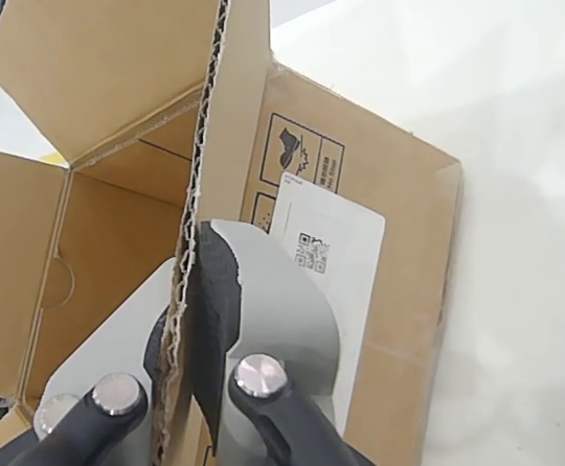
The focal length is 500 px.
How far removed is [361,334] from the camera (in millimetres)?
244

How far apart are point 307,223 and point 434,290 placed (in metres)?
0.104

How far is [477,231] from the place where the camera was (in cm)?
32.0

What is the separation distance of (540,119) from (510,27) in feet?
0.232

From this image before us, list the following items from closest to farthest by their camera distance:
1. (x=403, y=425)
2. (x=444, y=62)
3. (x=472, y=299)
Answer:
(x=403, y=425), (x=472, y=299), (x=444, y=62)

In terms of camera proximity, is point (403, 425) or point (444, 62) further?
point (444, 62)

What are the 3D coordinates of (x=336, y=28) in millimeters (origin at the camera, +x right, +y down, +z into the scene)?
(44, -182, 470)

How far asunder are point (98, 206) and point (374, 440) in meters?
0.338

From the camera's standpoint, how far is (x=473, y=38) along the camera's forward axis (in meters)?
0.359

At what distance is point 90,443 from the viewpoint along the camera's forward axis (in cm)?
7.1

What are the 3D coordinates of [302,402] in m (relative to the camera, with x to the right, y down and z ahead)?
(0.003, 0.028, 0.082)

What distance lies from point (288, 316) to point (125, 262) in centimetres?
42.1

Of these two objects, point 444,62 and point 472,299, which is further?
point 444,62

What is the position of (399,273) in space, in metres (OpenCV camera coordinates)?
(0.055, 0.021, 0.262)

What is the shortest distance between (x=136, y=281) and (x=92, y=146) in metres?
0.150

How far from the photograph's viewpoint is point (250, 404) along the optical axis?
0.260 ft

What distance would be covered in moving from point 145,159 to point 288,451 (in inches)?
14.06

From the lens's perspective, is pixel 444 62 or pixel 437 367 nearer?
pixel 437 367

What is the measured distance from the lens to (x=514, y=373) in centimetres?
28.1

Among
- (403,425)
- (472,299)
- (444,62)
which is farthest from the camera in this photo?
(444,62)

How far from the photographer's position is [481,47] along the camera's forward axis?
0.353m

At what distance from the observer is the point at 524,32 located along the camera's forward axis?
33.3 cm

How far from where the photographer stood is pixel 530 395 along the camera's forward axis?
10.72 inches
